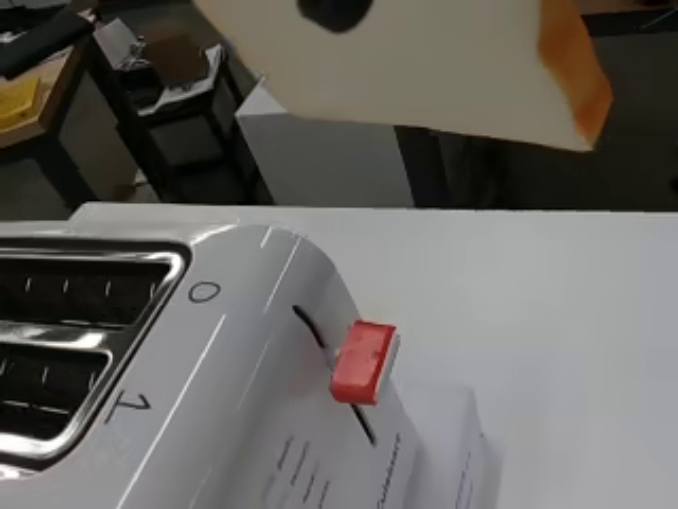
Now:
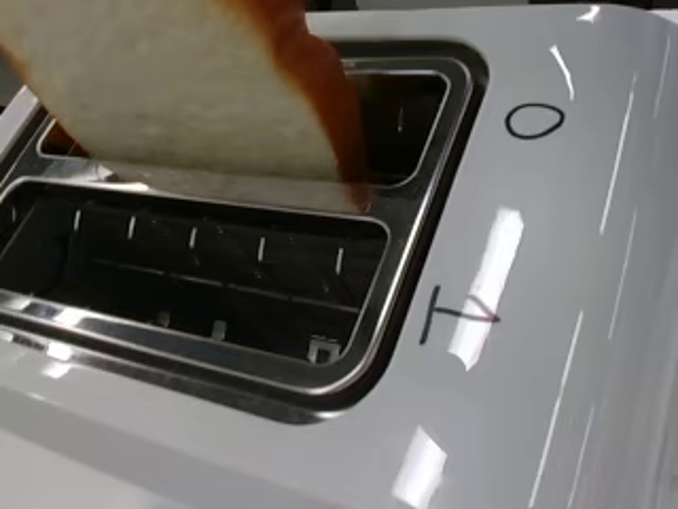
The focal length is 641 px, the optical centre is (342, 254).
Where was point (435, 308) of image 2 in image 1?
[118, 403]
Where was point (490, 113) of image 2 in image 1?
[183, 286]
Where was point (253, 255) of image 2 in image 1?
[40, 380]
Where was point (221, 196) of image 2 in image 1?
[18, 339]
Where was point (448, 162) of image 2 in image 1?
[154, 316]
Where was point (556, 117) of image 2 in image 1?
[216, 290]
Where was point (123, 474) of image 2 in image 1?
out of view
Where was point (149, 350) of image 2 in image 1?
out of view
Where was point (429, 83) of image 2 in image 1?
[161, 268]
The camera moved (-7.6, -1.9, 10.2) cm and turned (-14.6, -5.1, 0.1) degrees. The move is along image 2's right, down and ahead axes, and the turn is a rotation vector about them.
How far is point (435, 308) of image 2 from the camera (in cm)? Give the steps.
In image 1: (118, 403)
Lens distortion: small
With the camera's turn undone = (118, 403) rotated by (14.6, 5.1, -0.1) degrees = (185, 236)
Parallax in x = 185 - 435 = -250 px
Pixels from centre = 185 - 342 = -157 px
Depth = (focal length * move right - pixels from centre * move ahead) / parallax = (641 * (-7.6) - (-157) * 10.2) / (-250) = (-4871.6 - (-1601.4)) / (-250) = -3270.2 / (-250) = 13.1 cm
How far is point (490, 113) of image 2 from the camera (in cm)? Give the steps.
In image 1: (183, 286)
Lens distortion: small
With the camera's turn undone = (183, 286) rotated by (14.6, 5.1, -0.1) degrees = (240, 122)
Parallax in x = 240 - 490 = -250 px
Pixels from centre = 240 - 342 = -102 px
Depth = (focal length * move right - pixels from centre * move ahead) / parallax = (641 * (-7.6) - (-102) * 10.2) / (-250) = (-4871.6 - (-1040.4)) / (-250) = -3831.2 / (-250) = 15.3 cm
